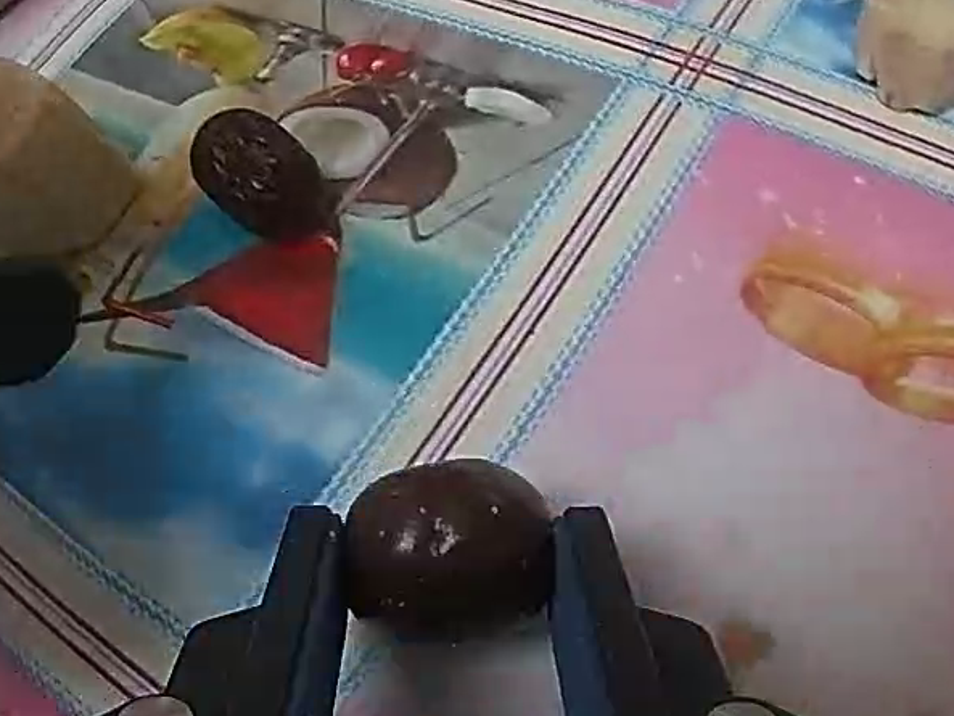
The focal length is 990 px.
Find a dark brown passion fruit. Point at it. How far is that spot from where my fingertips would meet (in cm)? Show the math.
Where the fingertips would meet: pixel (443, 551), depth ≈ 12.9 cm
Dark brown passion fruit: pixel (446, 541), depth ≈ 11.1 cm
Ahead = object depth - fingertip depth = 11.1 - 12.9 = -1.8 cm
Right of the fingertips ≈ 0.0 cm
Down from the fingertips ≈ -0.6 cm
Straight-line distance = √(ahead² + right² + down²) = √((-1.8)² + 0.0² + (-0.6)²) = 1.9 cm
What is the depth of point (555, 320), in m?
0.158
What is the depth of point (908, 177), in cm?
16.4
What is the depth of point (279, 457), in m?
0.152
